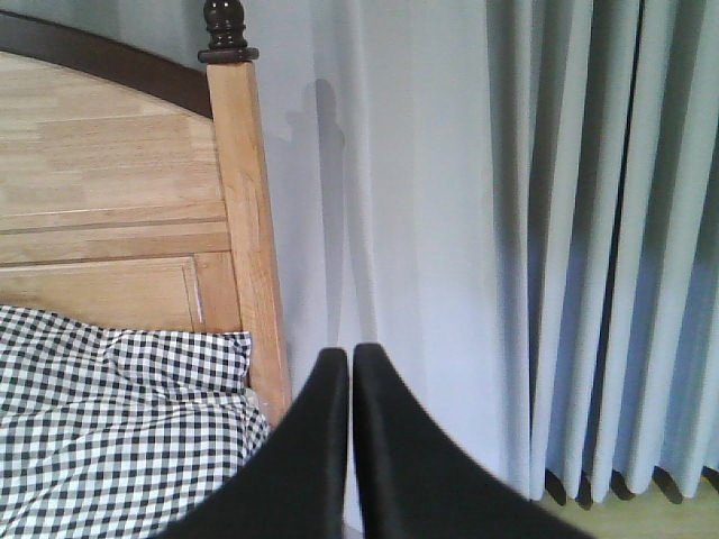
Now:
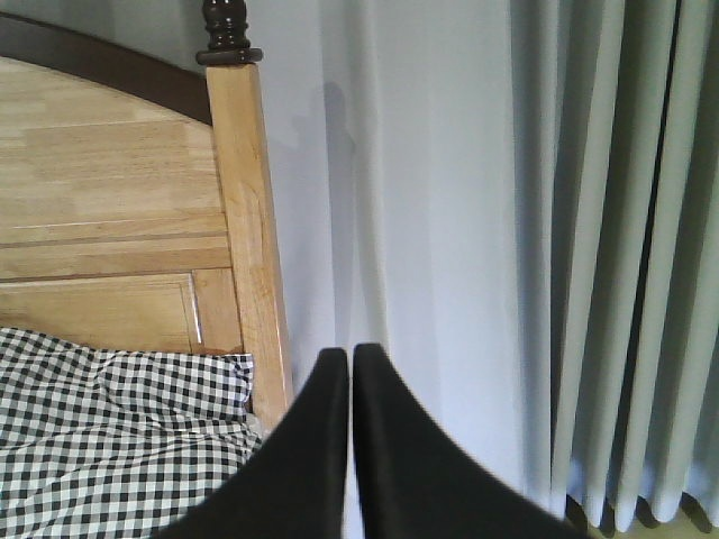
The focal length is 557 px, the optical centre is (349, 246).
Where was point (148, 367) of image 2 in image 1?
[154, 344]
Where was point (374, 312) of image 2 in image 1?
[363, 294]
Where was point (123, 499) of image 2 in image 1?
[133, 458]
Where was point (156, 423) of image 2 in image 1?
[161, 395]
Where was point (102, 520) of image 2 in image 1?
[115, 477]
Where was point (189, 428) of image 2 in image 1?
[192, 399]
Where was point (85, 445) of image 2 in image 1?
[98, 412]
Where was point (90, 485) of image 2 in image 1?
[103, 446]
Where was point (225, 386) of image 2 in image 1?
[225, 362]
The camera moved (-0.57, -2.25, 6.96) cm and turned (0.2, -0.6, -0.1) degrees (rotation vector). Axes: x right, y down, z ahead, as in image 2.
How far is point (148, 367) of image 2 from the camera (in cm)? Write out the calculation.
In image 1: (154, 344)
Lens distortion: small
With the camera's turn undone = (154, 344) rotated by (-0.2, 0.6, 0.1) degrees = (160, 345)
Shift in y = 345 - 367 = -22 px
Pixels from centre = 345 - 246 = 99 px
Depth = (focal length * move down - pixels from centre * move ahead) / shift = (557 * (-2.25) - 99 * 6.96) / (-22) = (-1253.25 - 689.04) / (-22) = -1942.29 / (-22) = 88.3 cm
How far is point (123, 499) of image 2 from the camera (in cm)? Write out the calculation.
In image 1: (133, 458)
Lens distortion: small
With the camera's turn undone = (133, 458) rotated by (-0.2, 0.6, 0.1) degrees = (139, 459)
Shift in y = 459 - 499 = -40 px
Pixels from centre = 459 - 246 = 213 px
Depth = (focal length * move down - pixels from centre * move ahead) / shift = (557 * (-2.25) - 213 * 6.96) / (-40) = (-1253.25 - 1482.48) / (-40) = -2735.73 / (-40) = 68.4 cm
